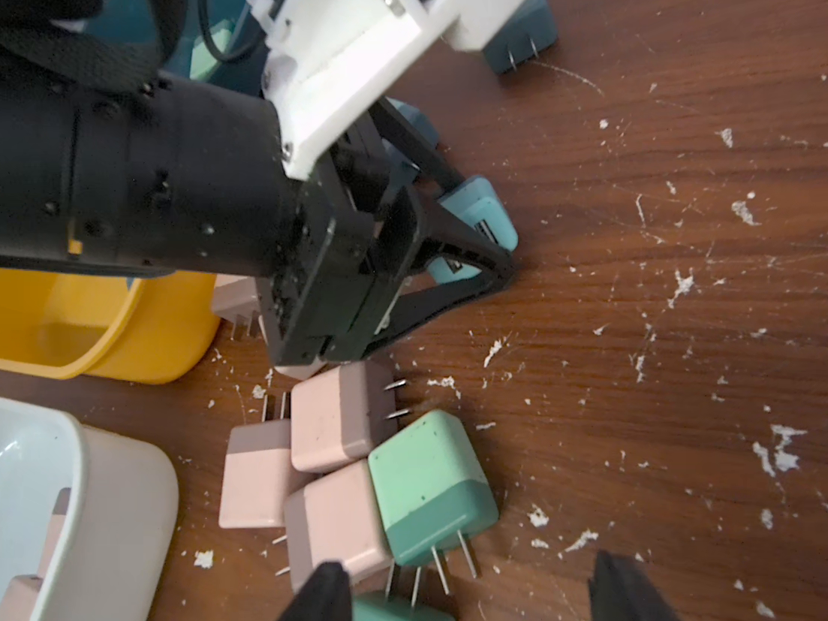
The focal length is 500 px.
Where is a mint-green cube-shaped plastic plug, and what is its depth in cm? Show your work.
Pixel: (429, 479)
Opposite edges: (380, 509), (480, 465)
Size in pixels = sqrt((480 - 380)^2 + (509 - 465)^2) = 109 px
Actual size ≈ 4.6 cm
Distance = focal length * actual size / size in pixels = 500 * 4.6 / 109 = 21.1 cm
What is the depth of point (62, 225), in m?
0.14
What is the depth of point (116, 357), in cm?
28.2
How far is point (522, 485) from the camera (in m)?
0.22
